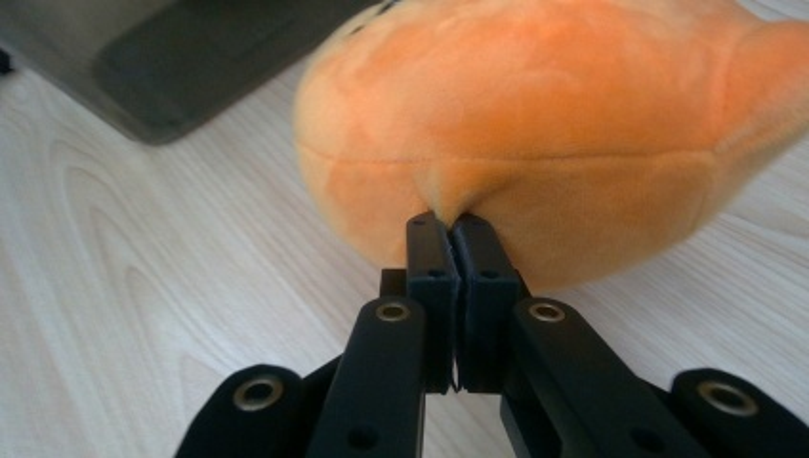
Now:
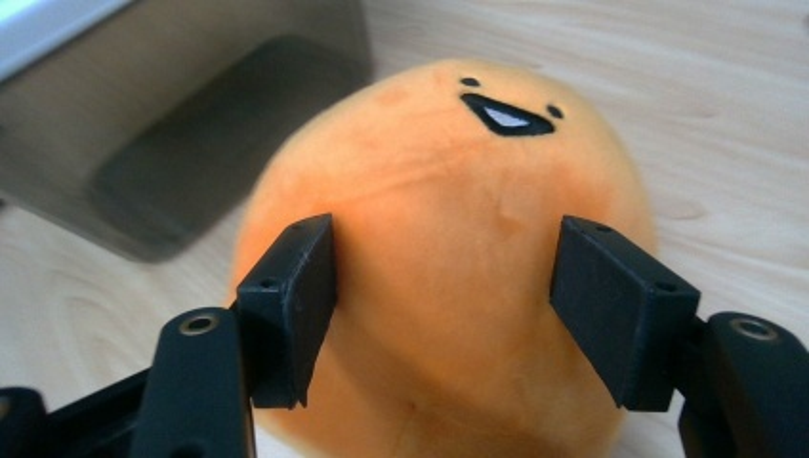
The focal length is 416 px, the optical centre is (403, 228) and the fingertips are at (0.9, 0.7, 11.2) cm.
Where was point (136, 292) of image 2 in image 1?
[134, 170]
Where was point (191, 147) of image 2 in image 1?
[200, 36]
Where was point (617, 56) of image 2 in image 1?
out of view
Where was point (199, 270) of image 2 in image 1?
[195, 157]
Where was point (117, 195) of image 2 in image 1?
[124, 73]
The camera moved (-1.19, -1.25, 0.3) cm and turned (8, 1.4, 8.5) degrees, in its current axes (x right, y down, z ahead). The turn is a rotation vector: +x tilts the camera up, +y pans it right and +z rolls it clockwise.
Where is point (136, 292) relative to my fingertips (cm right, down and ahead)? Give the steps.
Same point in image 1: (134, 170)
Lens distortion: small
Corrected for the turn = (134, 170) rotated by (-8, -1.4, -8.5) degrees = (119, 269)
Disparity in y = 269 - 292 = -23 px
Pixels from centre = 269 - 228 = 41 px
Depth = (focal length * move down - pixels from centre * move ahead) / disparity = (416 * (-1.25) - 41 * 0.3) / (-23) = (-520 - 12.3) / (-23) = -532.3 / (-23) = 23.1 cm
Right of the camera ~ -15.0 cm
Down from the camera ~ 3.6 cm
From the fingertips = (right, down, depth) - fingertips = (-15.0, 3.6, 23.1) - (0.9, 0.7, 11.2) = (-15.9, 2.9, 11.9) cm
Is that point where the fingertips would close? no
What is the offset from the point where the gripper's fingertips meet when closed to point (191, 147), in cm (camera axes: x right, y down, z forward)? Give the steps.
Same point in image 1: (200, 36)
Lens distortion: small, but the point shifts too little to triangulate reliably
Depth ~ 25.5 cm
Right of the camera = (x - centre x) * depth / focal length = (191 - 403) * 25.5 / 416 = -13.0 cm
Down from the camera = (y - centre y) * depth / focal length = (147 - 228) * 25.5 / 416 = -5.0 cm
From the fingertips = (right, down, depth) - fingertips = (-13.0, -5.0, 25.5) - (0.9, 0.7, 11.2) = (-13.9, -5.7, 14.3) cm
Is that point where the fingertips would close? no
